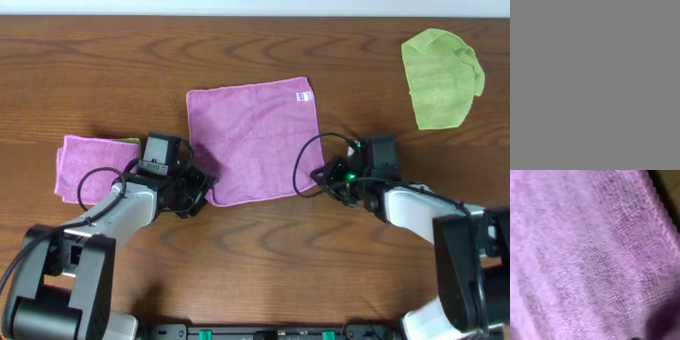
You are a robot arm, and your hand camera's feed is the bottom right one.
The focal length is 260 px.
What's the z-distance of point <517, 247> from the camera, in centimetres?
About 18.5 cm
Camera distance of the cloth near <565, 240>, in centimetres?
About 13.2 cm
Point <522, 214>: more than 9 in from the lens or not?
No
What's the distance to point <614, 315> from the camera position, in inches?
About 4.4 in
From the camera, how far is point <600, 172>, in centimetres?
About 9.9 cm
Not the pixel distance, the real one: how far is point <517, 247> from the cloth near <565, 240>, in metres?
About 0.064 m
